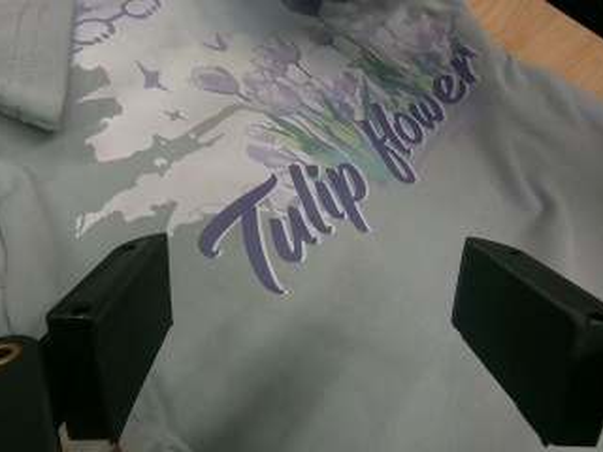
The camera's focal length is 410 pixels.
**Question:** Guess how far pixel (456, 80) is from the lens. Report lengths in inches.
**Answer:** 9.5 in

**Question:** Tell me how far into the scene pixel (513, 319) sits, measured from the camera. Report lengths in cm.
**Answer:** 8.3 cm

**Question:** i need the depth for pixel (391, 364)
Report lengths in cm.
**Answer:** 14.5 cm

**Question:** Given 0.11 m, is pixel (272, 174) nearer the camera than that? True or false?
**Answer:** false

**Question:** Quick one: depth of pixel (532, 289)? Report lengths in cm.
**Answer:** 7.8 cm

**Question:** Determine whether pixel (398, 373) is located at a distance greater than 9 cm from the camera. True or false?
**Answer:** true

